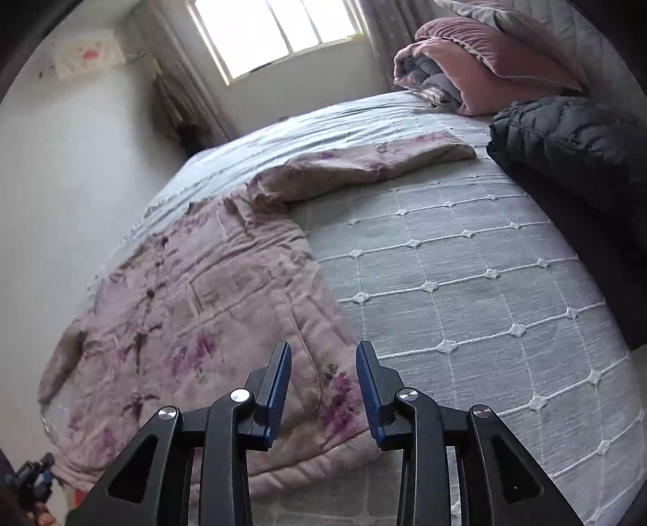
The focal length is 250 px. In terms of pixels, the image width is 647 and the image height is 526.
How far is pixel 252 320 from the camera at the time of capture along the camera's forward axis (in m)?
0.241

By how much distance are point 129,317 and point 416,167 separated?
60.0cm

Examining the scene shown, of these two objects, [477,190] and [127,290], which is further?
[127,290]

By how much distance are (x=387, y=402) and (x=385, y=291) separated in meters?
0.188

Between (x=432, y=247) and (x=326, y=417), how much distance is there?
219 mm

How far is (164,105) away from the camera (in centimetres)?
149.9

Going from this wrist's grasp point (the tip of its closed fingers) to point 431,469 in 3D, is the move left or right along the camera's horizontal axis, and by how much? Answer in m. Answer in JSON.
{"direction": "right", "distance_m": 0.025}

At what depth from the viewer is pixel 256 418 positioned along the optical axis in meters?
0.068

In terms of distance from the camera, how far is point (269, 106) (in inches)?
79.38

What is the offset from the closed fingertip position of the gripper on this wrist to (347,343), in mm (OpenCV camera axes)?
(19, 14, 78)

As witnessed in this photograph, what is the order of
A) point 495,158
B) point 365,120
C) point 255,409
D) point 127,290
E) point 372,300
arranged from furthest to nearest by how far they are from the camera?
point 365,120
point 127,290
point 495,158
point 372,300
point 255,409

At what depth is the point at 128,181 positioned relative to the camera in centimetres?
144.1

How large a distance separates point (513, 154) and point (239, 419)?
16.75 inches

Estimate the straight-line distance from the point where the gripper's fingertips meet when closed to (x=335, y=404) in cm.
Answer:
6.4

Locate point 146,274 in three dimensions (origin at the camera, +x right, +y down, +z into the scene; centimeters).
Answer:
(-38.3, -1.9, 43.3)

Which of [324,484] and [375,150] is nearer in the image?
[324,484]

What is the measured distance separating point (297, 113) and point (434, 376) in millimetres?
2658

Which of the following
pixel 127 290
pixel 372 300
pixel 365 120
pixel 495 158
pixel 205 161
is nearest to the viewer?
pixel 372 300

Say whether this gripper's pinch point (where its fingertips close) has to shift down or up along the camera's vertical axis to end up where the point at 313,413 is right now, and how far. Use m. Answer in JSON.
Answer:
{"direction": "down", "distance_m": 0.060}

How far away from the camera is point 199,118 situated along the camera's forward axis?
1825 mm

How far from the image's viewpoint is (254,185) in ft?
1.437

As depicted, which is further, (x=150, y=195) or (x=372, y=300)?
(x=150, y=195)

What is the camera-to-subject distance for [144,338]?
0.293m

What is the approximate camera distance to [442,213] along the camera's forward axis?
30.7 centimetres

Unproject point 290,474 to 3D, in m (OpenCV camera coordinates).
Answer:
(-0.027, 0.151, 0.153)

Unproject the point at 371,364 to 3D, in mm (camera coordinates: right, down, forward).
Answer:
(19, 32, 95)

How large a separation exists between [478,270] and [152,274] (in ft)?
1.803
